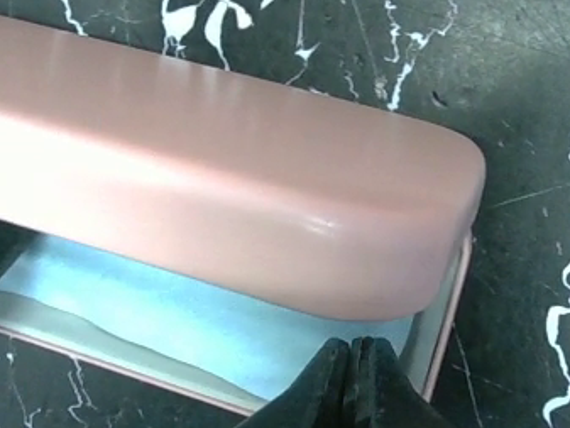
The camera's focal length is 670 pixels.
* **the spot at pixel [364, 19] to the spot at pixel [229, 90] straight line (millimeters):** 49
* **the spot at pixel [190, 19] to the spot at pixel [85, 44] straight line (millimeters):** 40
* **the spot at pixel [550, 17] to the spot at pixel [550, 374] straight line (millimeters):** 84
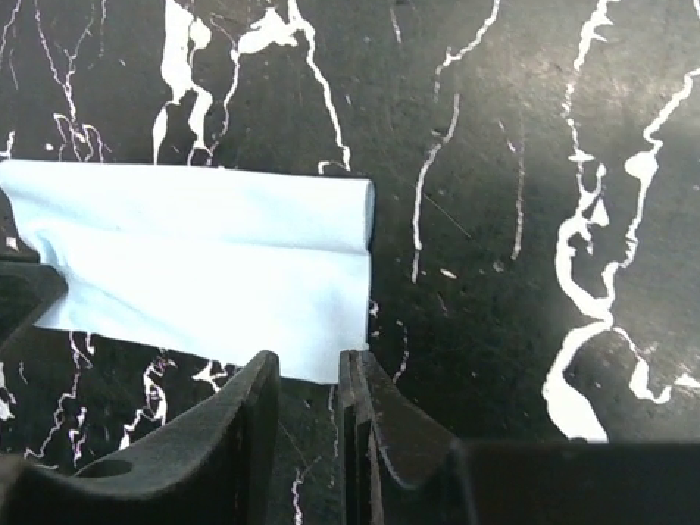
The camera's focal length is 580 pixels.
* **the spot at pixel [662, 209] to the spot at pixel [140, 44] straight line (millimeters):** 165
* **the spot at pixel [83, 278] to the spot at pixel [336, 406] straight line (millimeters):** 105
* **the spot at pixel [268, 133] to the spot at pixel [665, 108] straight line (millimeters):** 110
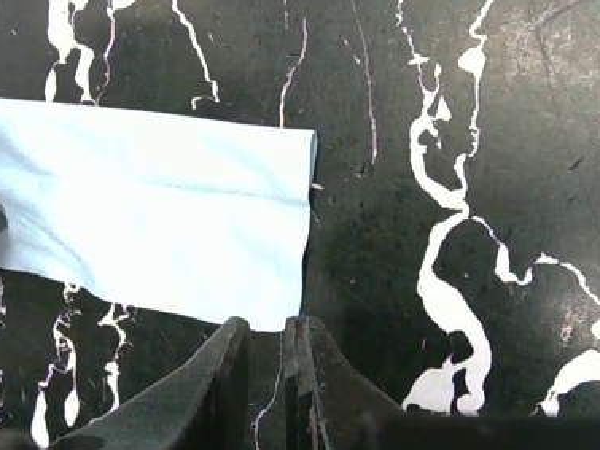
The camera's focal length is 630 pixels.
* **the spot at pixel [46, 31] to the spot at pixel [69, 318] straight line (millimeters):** 104
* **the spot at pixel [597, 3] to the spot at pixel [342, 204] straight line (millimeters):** 86
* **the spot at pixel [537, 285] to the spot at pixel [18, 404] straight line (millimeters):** 202
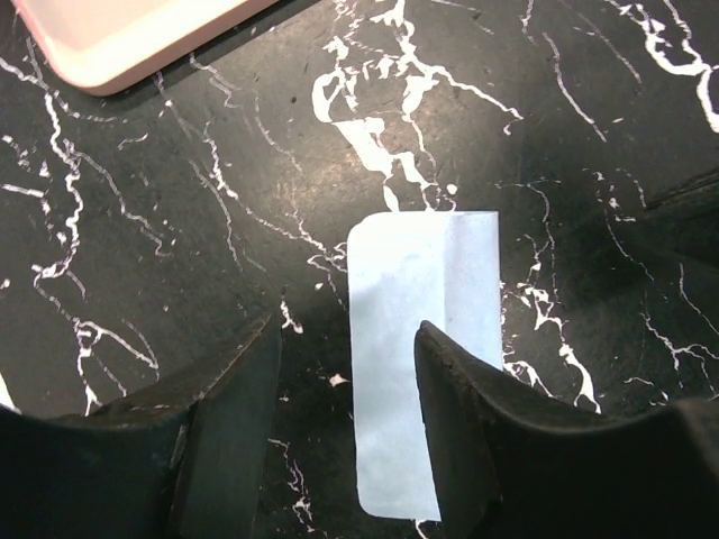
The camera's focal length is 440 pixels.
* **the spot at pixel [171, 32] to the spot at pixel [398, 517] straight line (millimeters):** 233
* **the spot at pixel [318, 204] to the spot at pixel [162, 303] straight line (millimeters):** 81
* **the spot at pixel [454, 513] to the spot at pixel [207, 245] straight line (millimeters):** 145
